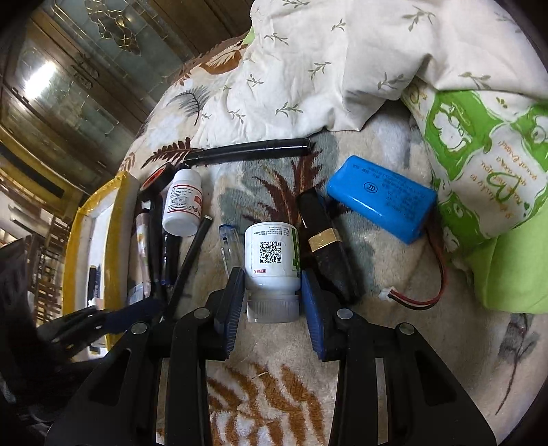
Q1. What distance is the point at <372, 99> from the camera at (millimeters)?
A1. about 116 millimeters

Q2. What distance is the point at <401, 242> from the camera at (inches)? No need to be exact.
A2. about 4 inches

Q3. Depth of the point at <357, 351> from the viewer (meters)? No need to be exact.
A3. about 0.06 meters

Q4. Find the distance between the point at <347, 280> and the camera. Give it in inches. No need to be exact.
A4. about 4 inches

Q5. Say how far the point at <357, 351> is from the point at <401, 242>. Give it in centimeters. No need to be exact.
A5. about 7 centimeters

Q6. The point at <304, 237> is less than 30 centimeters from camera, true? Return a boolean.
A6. true

